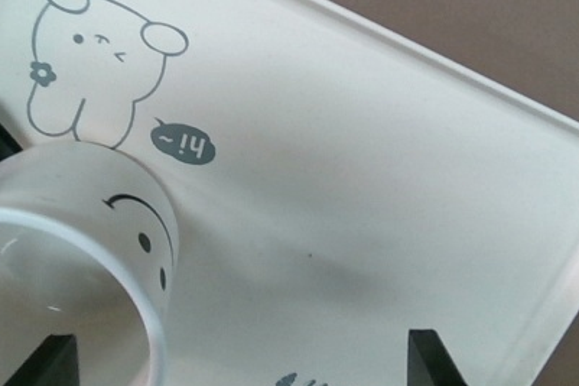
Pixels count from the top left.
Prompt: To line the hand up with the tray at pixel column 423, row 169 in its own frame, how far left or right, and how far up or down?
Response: right by 7.4 cm and up by 3.8 cm

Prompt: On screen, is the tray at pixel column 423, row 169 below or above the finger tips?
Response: above

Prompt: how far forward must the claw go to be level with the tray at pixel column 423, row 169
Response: roughly 9.0 cm

